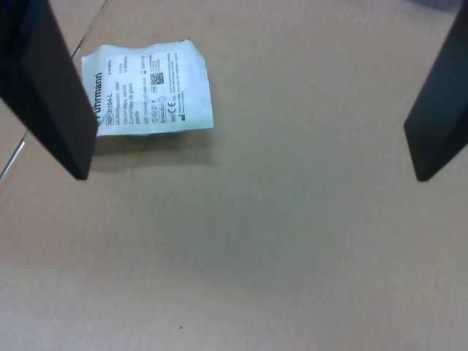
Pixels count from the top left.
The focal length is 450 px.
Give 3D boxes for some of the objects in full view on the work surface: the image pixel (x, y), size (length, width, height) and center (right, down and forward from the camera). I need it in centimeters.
- white gauze packet: [161, 88]; [7.8, 6.8, 3.3]; [-5.7, -5.2, 29.6] cm

